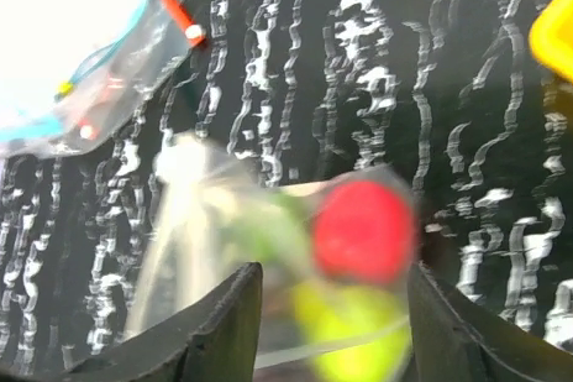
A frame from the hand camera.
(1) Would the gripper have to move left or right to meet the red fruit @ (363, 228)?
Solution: Right
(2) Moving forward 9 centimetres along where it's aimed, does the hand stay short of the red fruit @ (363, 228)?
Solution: Yes
